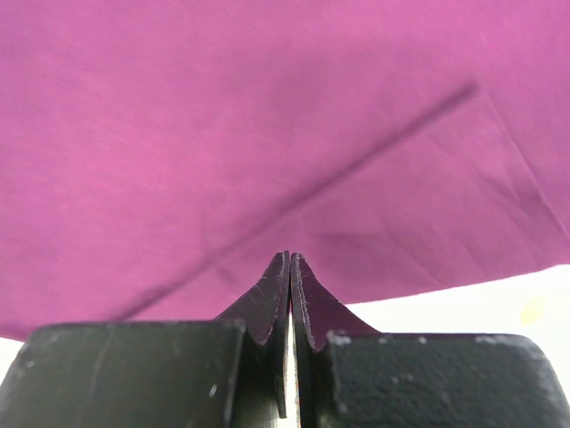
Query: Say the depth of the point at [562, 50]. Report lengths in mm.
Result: 128
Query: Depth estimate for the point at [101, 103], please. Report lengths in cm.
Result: 16.5
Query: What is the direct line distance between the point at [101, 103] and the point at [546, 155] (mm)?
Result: 193
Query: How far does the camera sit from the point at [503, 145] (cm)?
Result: 14.4
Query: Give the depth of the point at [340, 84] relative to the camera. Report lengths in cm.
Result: 14.5
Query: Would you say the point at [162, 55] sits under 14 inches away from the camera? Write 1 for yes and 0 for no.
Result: 1
